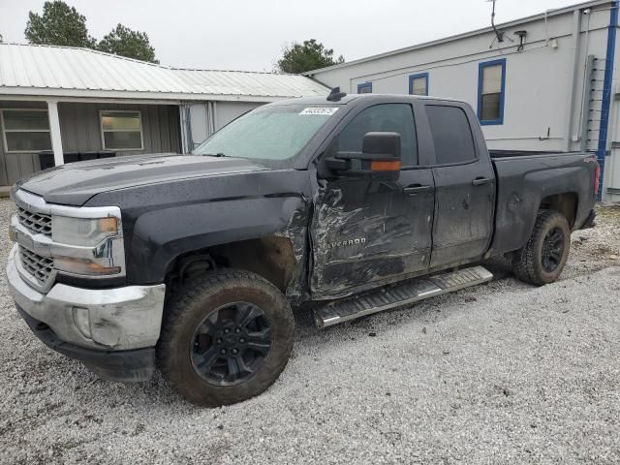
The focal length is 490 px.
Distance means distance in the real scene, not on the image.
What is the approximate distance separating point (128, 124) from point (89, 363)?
14.5m

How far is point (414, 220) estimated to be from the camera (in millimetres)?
3754

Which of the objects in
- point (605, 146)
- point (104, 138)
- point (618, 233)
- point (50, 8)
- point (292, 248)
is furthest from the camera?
point (50, 8)

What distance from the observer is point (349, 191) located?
131 inches

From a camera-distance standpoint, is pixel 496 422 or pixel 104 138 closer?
pixel 496 422

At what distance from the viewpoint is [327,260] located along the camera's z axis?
3.30m

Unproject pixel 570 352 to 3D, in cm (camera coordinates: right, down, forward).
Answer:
(190, 87, 358)

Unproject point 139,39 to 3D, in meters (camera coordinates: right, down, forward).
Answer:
(-14.35, -16.31, 41.44)

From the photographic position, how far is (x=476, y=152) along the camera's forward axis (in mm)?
4355

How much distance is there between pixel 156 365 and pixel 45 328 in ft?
2.18

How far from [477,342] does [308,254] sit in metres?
1.57

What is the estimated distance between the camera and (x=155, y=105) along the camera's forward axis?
51.7ft

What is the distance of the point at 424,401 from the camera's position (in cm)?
295

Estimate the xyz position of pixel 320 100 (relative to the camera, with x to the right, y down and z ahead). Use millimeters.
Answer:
(81, -1059, 3930)

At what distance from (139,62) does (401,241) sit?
50.7 ft

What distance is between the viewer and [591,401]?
292 centimetres

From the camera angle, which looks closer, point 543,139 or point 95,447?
point 95,447

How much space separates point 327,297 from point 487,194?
6.09 feet

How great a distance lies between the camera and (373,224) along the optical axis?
349 centimetres

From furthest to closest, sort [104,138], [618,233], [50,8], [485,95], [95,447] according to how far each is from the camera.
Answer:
[50,8] → [104,138] → [485,95] → [618,233] → [95,447]

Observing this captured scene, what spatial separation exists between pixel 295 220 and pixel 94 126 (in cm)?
1434

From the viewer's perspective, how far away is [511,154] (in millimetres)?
5621

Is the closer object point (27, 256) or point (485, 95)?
point (27, 256)
